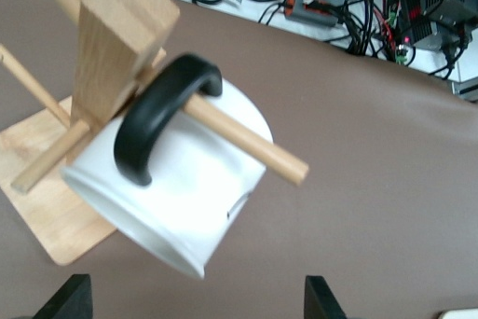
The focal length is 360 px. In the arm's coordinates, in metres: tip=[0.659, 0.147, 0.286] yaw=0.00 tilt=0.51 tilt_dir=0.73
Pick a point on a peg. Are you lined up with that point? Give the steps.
Peg: pixel (241, 138)
Spot straight below the gripper: (118, 268)
Gap right in the picture ~ 0.005 m
Gap up in the picture ~ 0.063 m
Picture right, in the arm's axes = (cos(yaw), sin(yaw)) = (cos(0.00), sin(0.00)) = (1.000, 0.000)
Picture up, in the arm's axes = (-sin(yaw), cos(yaw)) = (0.000, 1.000)
Move = gap right * picture right + gap up * picture up = 0.005 * (1.000, 0.000) + 0.063 * (0.000, 1.000) = (0.005, 0.063) m
Target = tip + move = (0.659, 0.147) + (0.005, 0.063) = (0.664, 0.210) m
Length of the move = sqrt(0.005**2 + 0.063**2) = 0.063 m
Lined up (within 0.02 m)? 0.063 >= 0.02, so no
